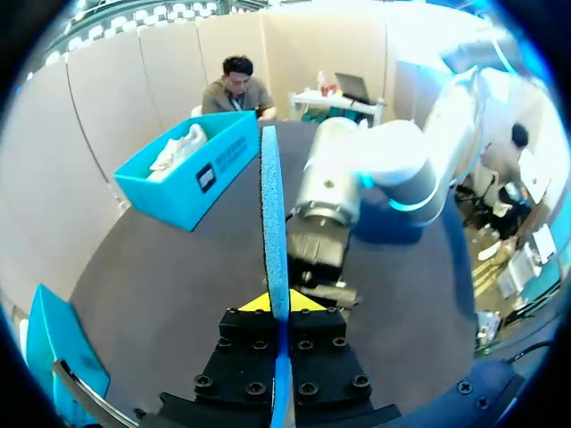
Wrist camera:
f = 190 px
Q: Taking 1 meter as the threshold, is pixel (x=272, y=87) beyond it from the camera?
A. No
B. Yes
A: B. Yes
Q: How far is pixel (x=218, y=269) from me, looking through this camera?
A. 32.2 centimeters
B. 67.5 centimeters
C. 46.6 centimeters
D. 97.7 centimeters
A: A. 32.2 centimeters
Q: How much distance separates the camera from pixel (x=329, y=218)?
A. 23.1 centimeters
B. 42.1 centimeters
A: A. 23.1 centimeters
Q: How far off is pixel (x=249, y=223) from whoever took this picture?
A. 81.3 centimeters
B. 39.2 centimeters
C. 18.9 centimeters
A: B. 39.2 centimeters
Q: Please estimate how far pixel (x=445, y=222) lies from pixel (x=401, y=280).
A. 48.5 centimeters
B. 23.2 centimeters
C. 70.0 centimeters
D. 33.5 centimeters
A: B. 23.2 centimeters
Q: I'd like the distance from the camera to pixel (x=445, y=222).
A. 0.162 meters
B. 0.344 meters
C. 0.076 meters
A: B. 0.344 meters
